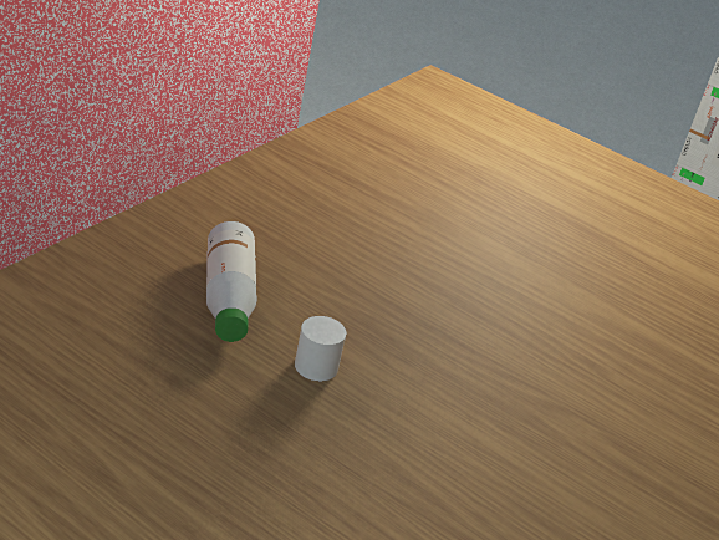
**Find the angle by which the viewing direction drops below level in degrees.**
35 deg

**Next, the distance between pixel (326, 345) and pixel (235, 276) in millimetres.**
117 mm

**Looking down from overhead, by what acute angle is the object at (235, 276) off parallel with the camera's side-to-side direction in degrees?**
85 deg

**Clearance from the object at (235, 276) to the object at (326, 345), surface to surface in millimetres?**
48 mm

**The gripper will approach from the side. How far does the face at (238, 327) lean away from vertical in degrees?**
1 deg

